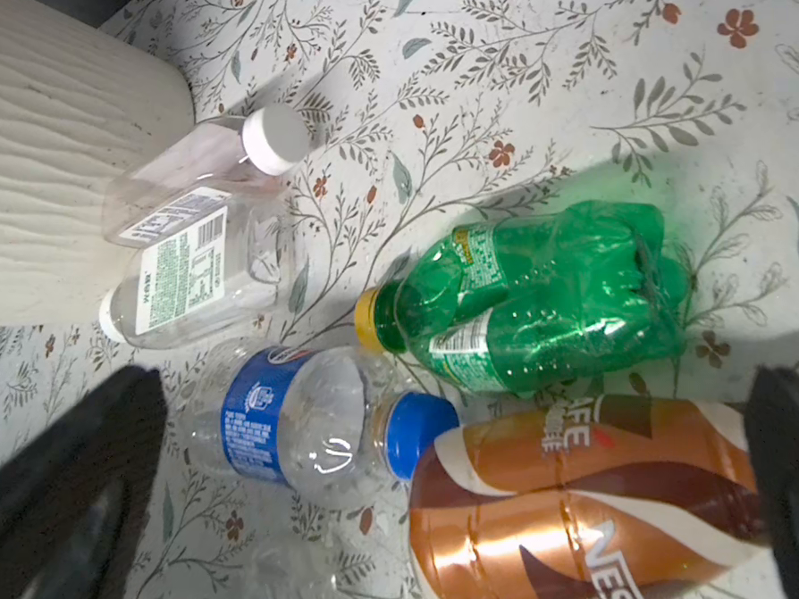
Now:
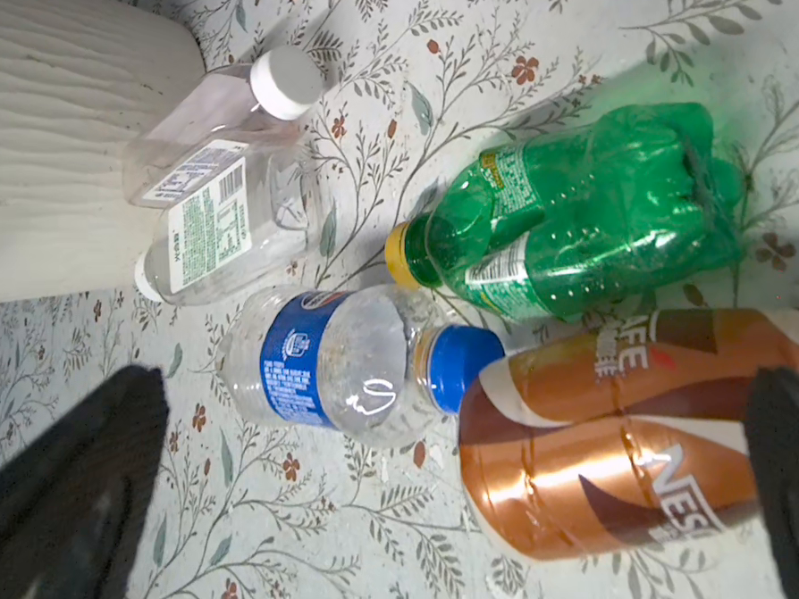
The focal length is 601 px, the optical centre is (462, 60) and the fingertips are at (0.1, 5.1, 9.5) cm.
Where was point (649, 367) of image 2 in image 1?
[591, 445]
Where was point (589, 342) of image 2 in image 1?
[538, 418]
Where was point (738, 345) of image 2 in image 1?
[671, 432]
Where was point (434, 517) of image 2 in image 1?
[374, 587]
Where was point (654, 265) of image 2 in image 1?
[602, 351]
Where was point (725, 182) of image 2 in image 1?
[671, 280]
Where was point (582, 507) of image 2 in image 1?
[519, 576]
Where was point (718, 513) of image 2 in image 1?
[642, 590]
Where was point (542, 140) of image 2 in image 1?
[512, 223]
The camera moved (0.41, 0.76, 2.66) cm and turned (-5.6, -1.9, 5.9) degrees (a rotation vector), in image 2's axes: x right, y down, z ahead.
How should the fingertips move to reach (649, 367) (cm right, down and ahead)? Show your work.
Match in image 1: (591, 445)
Lens distortion: small, but non-square pixels can throw off triangulation
Estimated depth ≈ 18.0 cm
Right of the camera ≈ 5.6 cm
Down from the camera ≈ 8.6 cm
Offset = (right, down, depth) − fingertips = (5.6, 8.6, 18.0) − (0.1, 5.1, 9.5) = (5.5, 3.5, 8.5) cm
Between the fingers? no
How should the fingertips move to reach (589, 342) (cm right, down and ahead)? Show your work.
Match in image 1: (538, 418)
Lens distortion: small
Without the rotation = (538, 418) rotated by (5.6, 1.9, -5.9) degrees = (586, 334)
Disparity in y = 334 − 342 = -8 px, too small to triangulate
Estimated depth ≈ 20.1 cm
Right of the camera ≈ 4.3 cm
Down from the camera ≈ 8.8 cm
Offset = (right, down, depth) − fingertips = (4.3, 8.8, 20.1) − (0.1, 5.1, 9.5) = (4.2, 3.7, 10.6) cm
Between the fingers? no
